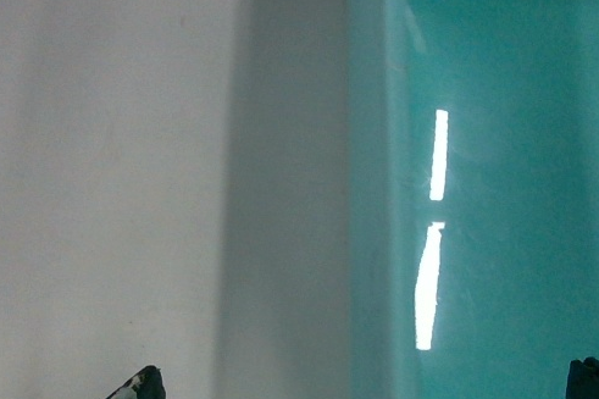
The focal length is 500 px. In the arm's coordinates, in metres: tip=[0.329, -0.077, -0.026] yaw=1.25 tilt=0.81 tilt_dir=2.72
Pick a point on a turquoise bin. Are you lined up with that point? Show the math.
Turquoise bin: at (530, 101)
Going straight down, the gripper lands at: (332, 391)
Error right in the image ≈ 0.085 m
Error up in the image ≈ 0.113 m
Image right, in the arm's axes = (cos(yaw), sin(yaw)) = (cos(1.25), sin(1.25)) = (0.315, 0.949)
Image up, in the arm's axes = (-sin(yaw), cos(yaw)) = (-0.949, 0.315)
Move = error right × image right + error up × image up = 0.085 × (0.315, 0.949) + 0.113 × (-0.949, 0.315) = (-0.080, 0.116) m
New position = tip + move = (0.329, -0.077) + (-0.080, 0.116) = (0.249, 0.039) m
Length of the move = √((-0.080)² + 0.116²) = 0.141 m
Lined up (within 0.02 m)? 0.141 ≥ 0.02, so no
